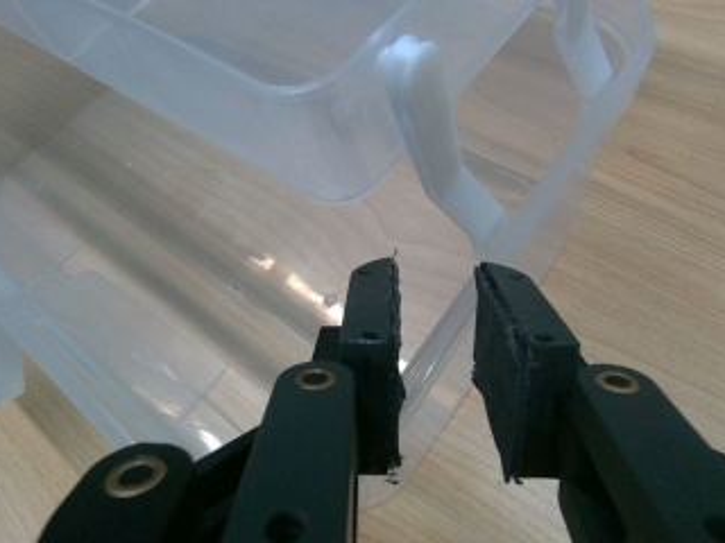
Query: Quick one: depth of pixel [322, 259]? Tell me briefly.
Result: The depth of pixel [322, 259] is 24.3 centimetres.
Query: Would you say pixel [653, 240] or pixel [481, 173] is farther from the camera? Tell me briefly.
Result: Ranking pixel [653, 240] and pixel [481, 173] by depth, the farther comes out as pixel [481, 173].
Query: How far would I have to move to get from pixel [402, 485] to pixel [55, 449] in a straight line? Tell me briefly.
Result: The distance separating pixel [402, 485] and pixel [55, 449] is roughly 15.4 centimetres.
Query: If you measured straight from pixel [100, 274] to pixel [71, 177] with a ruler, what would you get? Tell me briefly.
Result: From pixel [100, 274] to pixel [71, 177] it is 8.3 centimetres.
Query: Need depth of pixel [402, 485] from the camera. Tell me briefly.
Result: From where the picture was taken, pixel [402, 485] is about 18.1 centimetres away.
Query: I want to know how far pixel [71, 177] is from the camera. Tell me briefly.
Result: The camera sees pixel [71, 177] at a depth of 30.9 centimetres.
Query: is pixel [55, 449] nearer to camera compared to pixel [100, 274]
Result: yes
